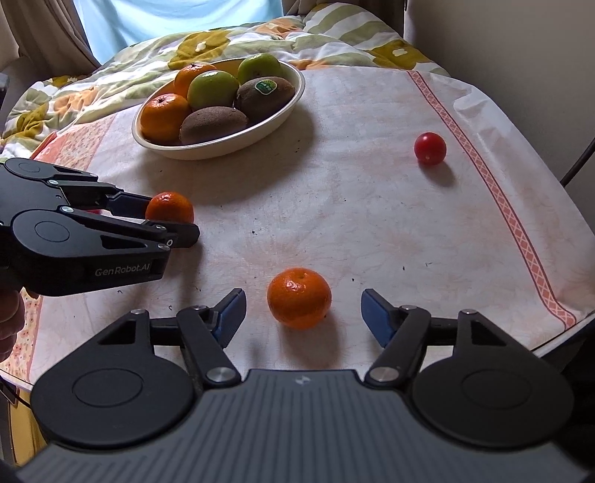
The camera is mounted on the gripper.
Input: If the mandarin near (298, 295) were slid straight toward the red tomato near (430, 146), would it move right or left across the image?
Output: right
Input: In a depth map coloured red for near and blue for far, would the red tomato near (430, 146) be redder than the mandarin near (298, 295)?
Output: no
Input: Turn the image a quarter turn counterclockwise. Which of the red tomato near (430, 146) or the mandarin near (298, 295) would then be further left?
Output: the red tomato
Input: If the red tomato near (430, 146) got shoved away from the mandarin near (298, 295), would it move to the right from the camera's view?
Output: yes
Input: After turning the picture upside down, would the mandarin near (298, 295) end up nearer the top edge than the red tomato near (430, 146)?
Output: yes
